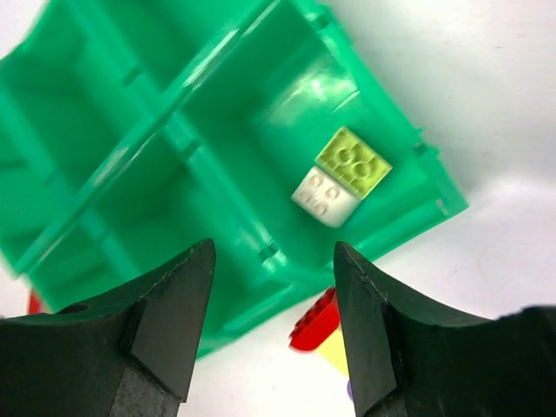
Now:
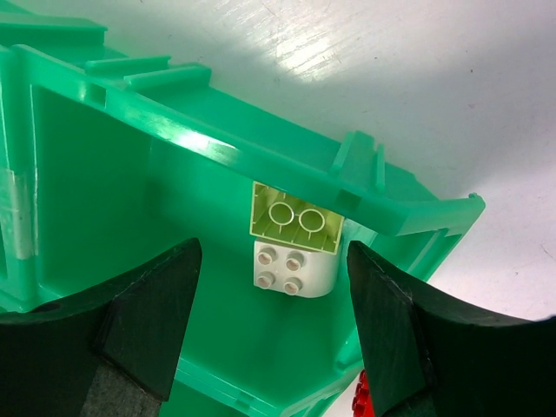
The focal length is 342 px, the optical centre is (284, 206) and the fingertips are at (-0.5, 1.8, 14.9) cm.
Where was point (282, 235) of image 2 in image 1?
[334, 172]
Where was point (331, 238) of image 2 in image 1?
[363, 190]
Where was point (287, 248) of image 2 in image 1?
[332, 182]
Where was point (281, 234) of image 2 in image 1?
[333, 171]
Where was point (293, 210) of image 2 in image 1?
[351, 159]
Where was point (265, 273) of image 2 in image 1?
[307, 191]
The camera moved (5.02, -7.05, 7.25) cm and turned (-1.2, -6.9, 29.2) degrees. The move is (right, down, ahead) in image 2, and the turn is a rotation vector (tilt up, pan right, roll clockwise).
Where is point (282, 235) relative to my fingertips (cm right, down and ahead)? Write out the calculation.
Same point in image 1: (334, 172)
Lens distortion: small
Corrected for the turn = (334, 172) rotated by (1.2, 6.9, -29.2) degrees = (350, 133)
Shift in y = 133 - 235 = -102 px
Pixels from centre = 133 - 206 = -73 px
Depth = (focal length * move down - pixels from centre * move ahead) / shift = (342 * (-7.05) - (-73) * 7.25) / (-102) = (-2411.1 - (-529.25)) / (-102) = -1881.85 / (-102) = 18.4 cm
Right of the camera = (x - centre x) * depth / focal length = (282 - 284) * 18.4 / 342 = -0.1 cm
Down from the camera = (y - centre y) * depth / focal length = (235 - 206) * 18.4 / 342 = 1.6 cm
Offset = (right, down, depth) - fingertips = (-0.1, 1.6, 18.4) - (-0.5, 1.8, 14.9) = (0.4, -0.2, 3.5) cm
Between the fingers? no
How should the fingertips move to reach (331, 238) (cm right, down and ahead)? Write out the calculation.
Same point in image 1: (363, 190)
Lens distortion: small
Corrected for the turn = (363, 190) rotated by (1.2, 6.9, -29.2) degrees = (386, 134)
Shift in y = 134 - 238 = -104 px
Pixels from centre = 134 - 206 = -72 px
Depth = (focal length * move down - pixels from centre * move ahead) / shift = (342 * (-7.05) - (-72) * 7.25) / (-104) = (-2411.1 - (-522)) / (-104) = -1889.1 / (-104) = 18.2 cm
Right of the camera = (x - centre x) * depth / focal length = (331 - 284) * 18.2 / 342 = 2.5 cm
Down from the camera = (y - centre y) * depth / focal length = (238 - 206) * 18.2 / 342 = 1.7 cm
Offset = (right, down, depth) - fingertips = (2.5, 1.7, 18.2) - (-0.5, 1.8, 14.9) = (3.0, -0.1, 3.3) cm
Between the fingers? no
